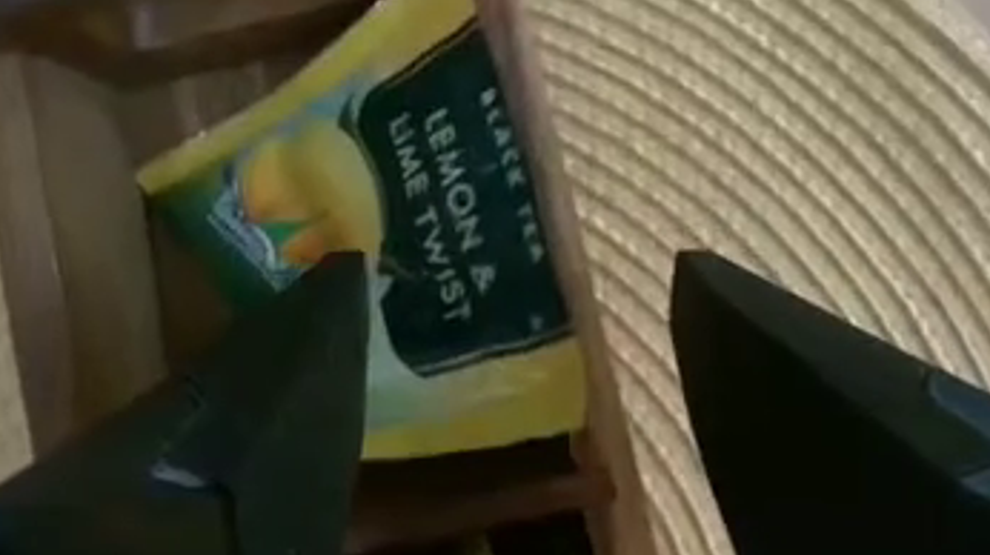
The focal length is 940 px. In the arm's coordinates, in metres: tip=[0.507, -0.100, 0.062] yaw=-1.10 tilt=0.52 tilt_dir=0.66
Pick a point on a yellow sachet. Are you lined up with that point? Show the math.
Yellow sachet: at (402, 210)
Where the gripper would land: (542, 300)
Gap right in the picture ≈ -0.020 m
Gap up in the picture ≈ 0.012 m
Picture right, in the arm's axes = (cos(yaw), sin(yaw)) = (cos(-1.10), sin(-1.10)) = (0.454, -0.891)
Picture up, in the arm's axes = (-sin(yaw), cos(yaw)) = (0.891, 0.454)
Move = gap right × picture right + gap up × picture up = -0.020 × (0.454, -0.891) + 0.012 × (0.891, 0.454) = (0.002, 0.023) m
Goal = tip + move = (0.507, -0.100) + (0.002, 0.023) = (0.509, -0.077) m
Length of the move = √(0.002² + 0.023²) = 0.023 m
Lined up (within 0.02 m)? 0.023 ≥ 0.02, so no
